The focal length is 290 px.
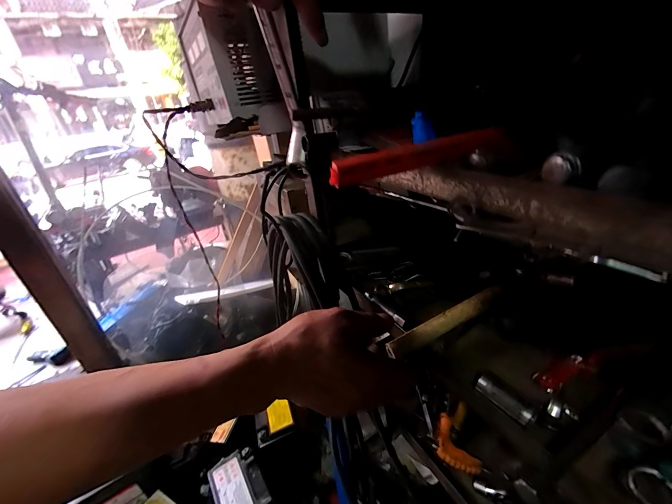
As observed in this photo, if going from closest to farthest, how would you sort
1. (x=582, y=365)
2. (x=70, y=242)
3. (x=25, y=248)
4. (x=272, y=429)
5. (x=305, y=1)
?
(x=305, y=1) → (x=582, y=365) → (x=272, y=429) → (x=25, y=248) → (x=70, y=242)

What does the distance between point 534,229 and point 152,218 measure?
187.5 centimetres

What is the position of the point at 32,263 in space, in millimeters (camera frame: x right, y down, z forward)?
(-728, 27, 696)

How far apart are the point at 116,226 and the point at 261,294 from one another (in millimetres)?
1024

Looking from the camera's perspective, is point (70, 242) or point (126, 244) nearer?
point (70, 242)

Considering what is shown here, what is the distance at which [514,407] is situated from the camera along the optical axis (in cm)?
24.6

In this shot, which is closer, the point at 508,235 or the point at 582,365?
the point at 508,235

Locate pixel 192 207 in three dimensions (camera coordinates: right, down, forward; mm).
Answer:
(-835, -258, 1681)

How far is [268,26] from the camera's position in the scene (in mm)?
266

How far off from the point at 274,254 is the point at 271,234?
0.04 metres

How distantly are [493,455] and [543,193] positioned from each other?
40.7 centimetres

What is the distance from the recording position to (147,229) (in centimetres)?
156.0

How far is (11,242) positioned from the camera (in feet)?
2.21

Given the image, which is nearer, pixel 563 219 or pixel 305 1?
pixel 563 219

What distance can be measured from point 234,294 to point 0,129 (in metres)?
1.22

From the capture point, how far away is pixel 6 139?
121.6cm

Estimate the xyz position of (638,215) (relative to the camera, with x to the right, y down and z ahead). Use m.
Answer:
(0.141, -0.017, 0.135)

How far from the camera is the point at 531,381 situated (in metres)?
0.28

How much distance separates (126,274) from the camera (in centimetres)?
194.6

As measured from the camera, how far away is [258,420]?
605 mm

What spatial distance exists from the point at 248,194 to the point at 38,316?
1.59 m

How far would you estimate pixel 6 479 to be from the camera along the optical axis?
17.7 cm

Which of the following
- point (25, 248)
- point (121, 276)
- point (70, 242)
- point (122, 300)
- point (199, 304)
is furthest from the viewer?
point (121, 276)
